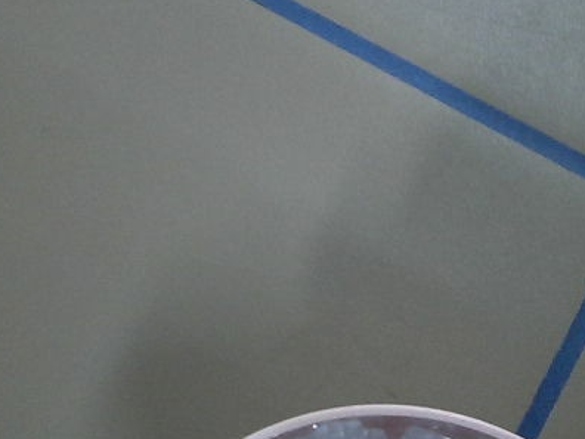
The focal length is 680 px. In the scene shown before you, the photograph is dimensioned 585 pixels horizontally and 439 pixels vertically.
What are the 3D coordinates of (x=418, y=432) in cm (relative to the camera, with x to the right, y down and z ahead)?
(5.0, 8.4, 26.5)

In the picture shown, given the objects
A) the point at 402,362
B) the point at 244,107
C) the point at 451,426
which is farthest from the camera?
the point at 244,107

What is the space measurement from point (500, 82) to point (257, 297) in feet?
0.518

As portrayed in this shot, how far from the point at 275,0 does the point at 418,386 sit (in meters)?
0.201

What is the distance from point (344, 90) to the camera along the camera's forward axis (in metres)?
0.336

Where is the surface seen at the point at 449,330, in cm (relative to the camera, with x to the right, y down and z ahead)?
(7.4, 5.2, 31.9)

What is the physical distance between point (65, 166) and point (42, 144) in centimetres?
1.7

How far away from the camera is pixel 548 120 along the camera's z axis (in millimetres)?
326

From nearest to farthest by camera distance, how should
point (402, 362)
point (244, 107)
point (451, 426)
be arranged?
1. point (451, 426)
2. point (402, 362)
3. point (244, 107)

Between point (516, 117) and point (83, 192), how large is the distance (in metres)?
0.214

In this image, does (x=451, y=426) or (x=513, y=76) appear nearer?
(x=451, y=426)

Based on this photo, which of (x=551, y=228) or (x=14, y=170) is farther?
(x=14, y=170)

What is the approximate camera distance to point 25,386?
0.332 m

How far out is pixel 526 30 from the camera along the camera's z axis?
1.088 ft

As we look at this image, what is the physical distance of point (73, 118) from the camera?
0.346 m

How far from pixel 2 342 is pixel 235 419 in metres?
0.118

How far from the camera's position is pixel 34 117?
1.140 ft

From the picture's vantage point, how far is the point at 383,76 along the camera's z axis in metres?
0.335

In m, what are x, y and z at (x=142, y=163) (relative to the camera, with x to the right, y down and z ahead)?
(-0.073, -0.027, 0.340)

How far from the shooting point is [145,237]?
0.336 metres

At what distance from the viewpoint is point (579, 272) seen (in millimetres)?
317

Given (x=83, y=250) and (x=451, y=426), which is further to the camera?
(x=83, y=250)

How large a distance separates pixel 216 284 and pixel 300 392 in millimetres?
65
